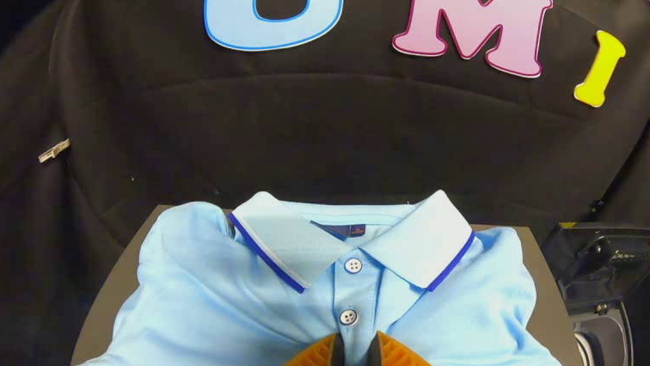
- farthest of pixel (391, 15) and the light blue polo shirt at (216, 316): pixel (391, 15)
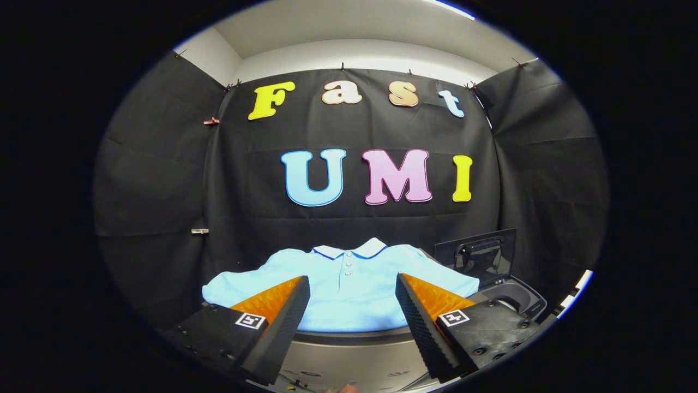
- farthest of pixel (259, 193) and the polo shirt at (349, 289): pixel (259, 193)
